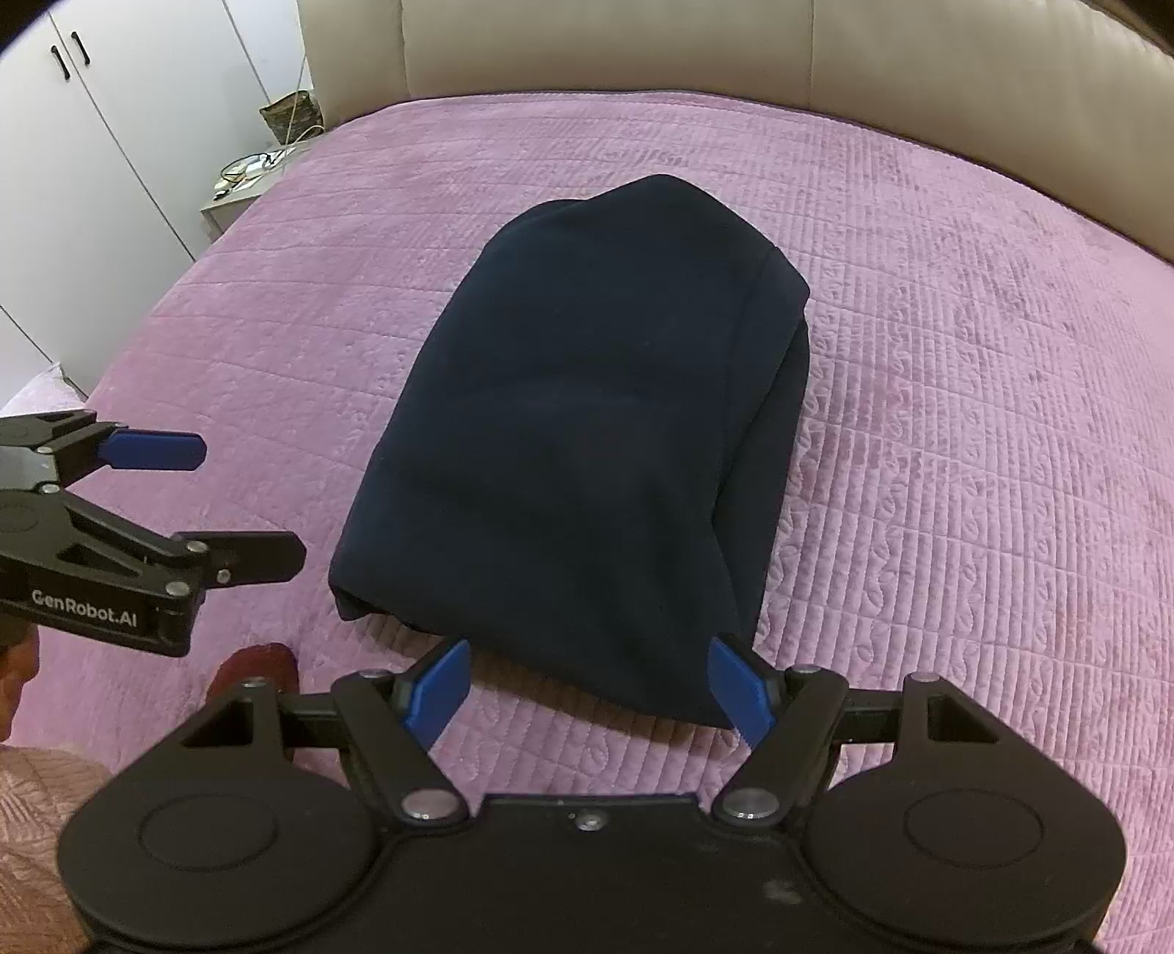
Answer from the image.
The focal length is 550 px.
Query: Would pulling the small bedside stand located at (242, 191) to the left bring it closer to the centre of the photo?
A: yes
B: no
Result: B
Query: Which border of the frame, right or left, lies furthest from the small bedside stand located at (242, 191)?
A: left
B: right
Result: B
